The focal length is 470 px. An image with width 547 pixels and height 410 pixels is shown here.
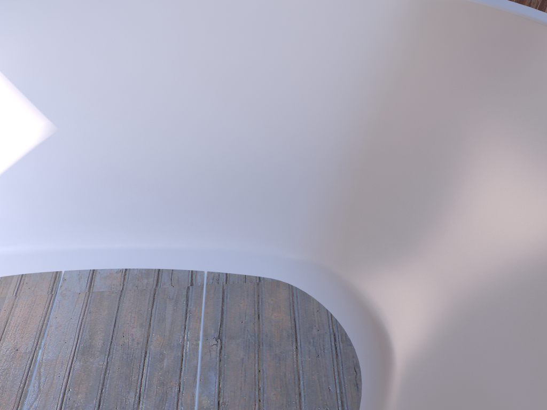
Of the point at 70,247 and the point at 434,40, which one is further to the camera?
the point at 70,247

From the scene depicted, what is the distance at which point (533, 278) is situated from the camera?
2.61 ft

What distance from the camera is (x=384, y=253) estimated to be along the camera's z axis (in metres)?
1.09

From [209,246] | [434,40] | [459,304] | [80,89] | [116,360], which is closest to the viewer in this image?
[434,40]

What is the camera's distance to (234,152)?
111cm

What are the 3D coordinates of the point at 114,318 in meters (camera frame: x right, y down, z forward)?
(-0.40, 0.28, 1.19)

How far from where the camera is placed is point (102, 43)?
97 centimetres

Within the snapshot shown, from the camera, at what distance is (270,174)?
113cm

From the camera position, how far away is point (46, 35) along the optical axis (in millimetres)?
964

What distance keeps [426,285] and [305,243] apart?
320 millimetres

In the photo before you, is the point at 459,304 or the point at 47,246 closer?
the point at 459,304

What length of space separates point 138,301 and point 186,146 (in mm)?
420

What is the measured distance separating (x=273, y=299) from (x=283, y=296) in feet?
0.09

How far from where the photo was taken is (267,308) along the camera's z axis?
1.17m

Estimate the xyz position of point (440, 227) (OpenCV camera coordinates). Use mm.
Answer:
(341, 45, 968)

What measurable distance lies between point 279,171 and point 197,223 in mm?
277

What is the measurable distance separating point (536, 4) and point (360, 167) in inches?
42.5

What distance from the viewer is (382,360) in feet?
3.47

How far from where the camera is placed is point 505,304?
839 mm

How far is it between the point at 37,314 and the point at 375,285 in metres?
0.85

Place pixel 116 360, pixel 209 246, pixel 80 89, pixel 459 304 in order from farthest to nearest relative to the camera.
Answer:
pixel 209 246 → pixel 116 360 → pixel 80 89 → pixel 459 304

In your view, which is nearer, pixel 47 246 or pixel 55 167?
pixel 55 167

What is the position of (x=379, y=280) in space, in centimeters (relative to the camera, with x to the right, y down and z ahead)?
(25, 18, 110)
